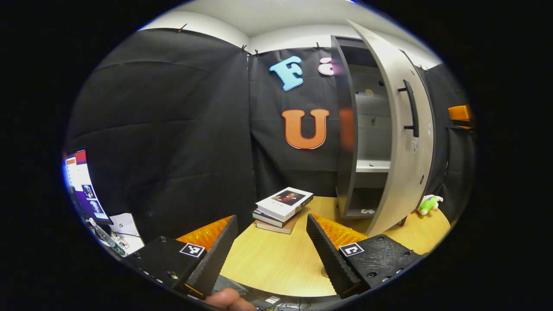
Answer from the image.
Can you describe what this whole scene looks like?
A wide, round fisheye view shows a light wooden table with a small stack of books and a tall cabinet whose door is open. Black fabric hangs behind them with colourful letters on it, including a blue F and an orange U. Two dark gripper jaws with orange parts and square markers reach in from the bottom.
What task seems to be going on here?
A gripper seems to be approaching a stack of books beside an open cabinet, perhaps to put a book away.
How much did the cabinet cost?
Can't tell from the photo.
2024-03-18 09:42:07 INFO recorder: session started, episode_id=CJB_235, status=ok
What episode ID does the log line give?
The log line gives the episode ID as CJB_235.
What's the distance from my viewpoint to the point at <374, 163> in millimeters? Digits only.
415
